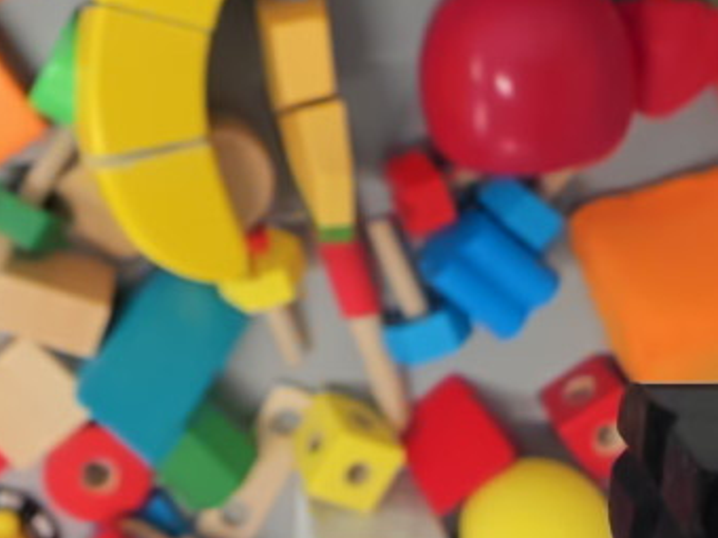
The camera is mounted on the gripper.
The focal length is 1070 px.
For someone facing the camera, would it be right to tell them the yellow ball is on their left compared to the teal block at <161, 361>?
yes
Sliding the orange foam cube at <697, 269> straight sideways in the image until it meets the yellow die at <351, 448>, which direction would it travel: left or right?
left
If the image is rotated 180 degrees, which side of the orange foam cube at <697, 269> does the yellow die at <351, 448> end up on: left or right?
right
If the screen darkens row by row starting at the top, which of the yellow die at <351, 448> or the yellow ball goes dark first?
the yellow die
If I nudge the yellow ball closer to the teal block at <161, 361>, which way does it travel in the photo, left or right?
left
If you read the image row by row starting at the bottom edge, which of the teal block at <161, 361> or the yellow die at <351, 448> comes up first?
the yellow die
